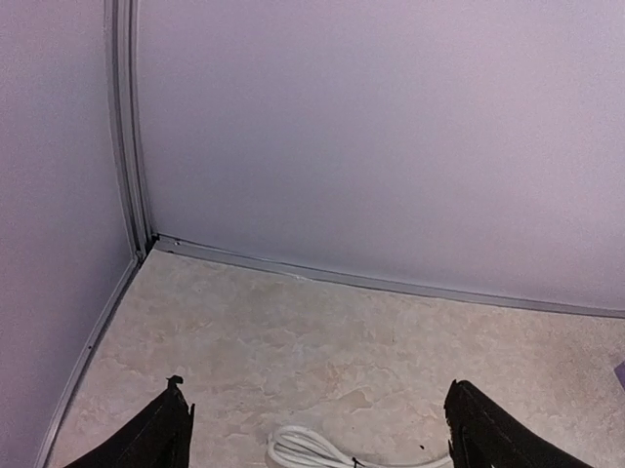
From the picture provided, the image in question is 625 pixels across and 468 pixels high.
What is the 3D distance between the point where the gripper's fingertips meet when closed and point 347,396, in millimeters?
331

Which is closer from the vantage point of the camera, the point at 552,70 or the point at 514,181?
the point at 552,70

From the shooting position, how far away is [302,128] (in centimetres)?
42.4

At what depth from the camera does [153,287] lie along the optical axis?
460mm

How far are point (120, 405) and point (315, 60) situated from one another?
459 mm

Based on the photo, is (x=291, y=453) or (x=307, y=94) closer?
(x=291, y=453)

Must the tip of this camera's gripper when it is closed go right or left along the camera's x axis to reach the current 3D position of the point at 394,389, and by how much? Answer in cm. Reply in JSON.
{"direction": "right", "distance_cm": 10.2}

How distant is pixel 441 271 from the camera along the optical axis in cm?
55.9

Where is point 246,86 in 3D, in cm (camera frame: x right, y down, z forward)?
(-8.2, -18.2, 39.1)

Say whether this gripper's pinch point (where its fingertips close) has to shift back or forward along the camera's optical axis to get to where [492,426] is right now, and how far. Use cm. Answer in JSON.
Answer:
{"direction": "back", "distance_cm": 2.9}

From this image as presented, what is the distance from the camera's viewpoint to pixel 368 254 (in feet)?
1.799

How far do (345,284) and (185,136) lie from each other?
0.326m

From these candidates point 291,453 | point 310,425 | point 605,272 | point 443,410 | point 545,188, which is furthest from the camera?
point 605,272

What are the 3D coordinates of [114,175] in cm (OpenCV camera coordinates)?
(-28.7, -8.5, 43.8)

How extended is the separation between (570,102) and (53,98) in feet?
2.056

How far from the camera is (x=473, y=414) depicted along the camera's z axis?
0.075 metres

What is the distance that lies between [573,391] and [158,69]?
0.790 m

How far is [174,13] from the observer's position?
1.089 feet

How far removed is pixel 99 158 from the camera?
388mm

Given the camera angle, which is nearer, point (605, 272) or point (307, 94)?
point (307, 94)

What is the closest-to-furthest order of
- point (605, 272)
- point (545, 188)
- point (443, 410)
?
point (443, 410), point (545, 188), point (605, 272)

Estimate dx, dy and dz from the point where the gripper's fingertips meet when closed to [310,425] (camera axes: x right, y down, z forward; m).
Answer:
(-0.005, 0.167, 0.258)

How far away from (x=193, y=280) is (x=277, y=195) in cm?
17.6

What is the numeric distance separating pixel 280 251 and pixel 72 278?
0.321 meters

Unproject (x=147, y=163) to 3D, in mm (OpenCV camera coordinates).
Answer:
(-248, -107, 470)

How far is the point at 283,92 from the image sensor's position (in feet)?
1.293

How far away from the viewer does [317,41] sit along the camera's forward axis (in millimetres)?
352
